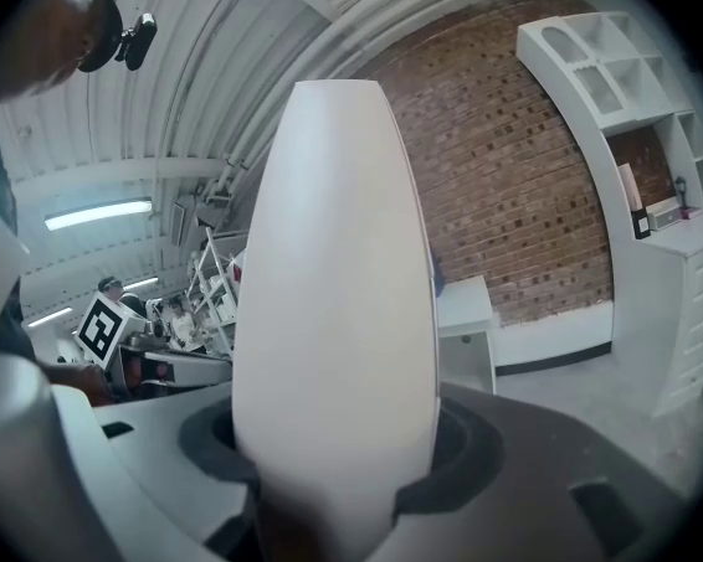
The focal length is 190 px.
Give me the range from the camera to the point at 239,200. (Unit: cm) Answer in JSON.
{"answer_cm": 226.5}

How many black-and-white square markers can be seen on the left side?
There is one black-and-white square marker.

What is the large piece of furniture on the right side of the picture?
A white shelving unit with drawers

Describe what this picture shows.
A wide-angle view from a gripper shows a smooth white tapered part in the middle, with a brick wall and white furniture on the right and people under ceiling lights in the background on the left.

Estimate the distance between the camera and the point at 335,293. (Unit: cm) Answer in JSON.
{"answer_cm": 7.4}

